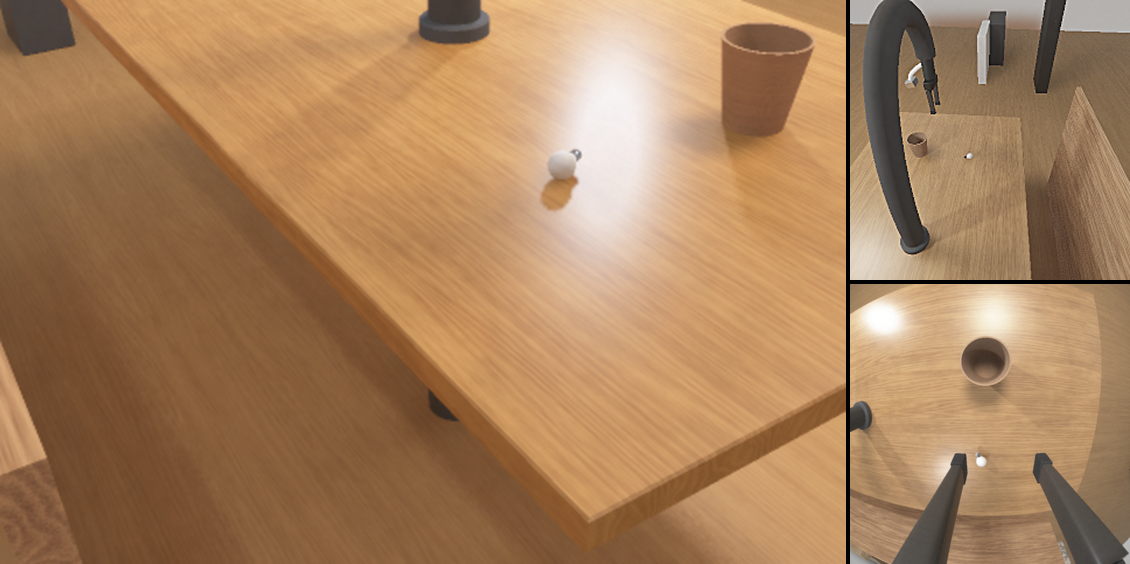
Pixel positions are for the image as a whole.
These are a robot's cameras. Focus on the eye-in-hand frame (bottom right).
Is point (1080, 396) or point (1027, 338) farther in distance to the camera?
point (1080, 396)

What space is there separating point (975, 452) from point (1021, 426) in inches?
5.14

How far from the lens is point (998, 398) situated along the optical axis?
1.096ft

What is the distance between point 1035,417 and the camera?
1.136 ft

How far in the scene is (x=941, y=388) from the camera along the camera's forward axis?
0.327m

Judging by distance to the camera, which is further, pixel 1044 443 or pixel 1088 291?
pixel 1088 291

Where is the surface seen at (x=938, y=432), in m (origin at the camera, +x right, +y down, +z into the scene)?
(-0.132, 0.022, 0.358)

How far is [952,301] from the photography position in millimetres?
264

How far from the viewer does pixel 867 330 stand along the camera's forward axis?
10.60 inches

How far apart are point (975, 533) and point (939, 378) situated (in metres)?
0.716

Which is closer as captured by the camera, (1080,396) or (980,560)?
(1080,396)

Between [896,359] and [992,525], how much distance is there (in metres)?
0.828

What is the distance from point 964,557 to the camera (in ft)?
1.482

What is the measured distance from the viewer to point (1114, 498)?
50.67 inches

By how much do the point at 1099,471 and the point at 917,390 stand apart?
5.319 feet

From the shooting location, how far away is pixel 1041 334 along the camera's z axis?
289mm

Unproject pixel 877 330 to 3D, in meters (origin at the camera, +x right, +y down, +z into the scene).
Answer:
(-0.327, -0.268, 0.274)

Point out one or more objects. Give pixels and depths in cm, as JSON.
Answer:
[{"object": "bulb", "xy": [980, 459], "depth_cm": 35.4}, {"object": "cup", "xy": [985, 360], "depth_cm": 30.6}]
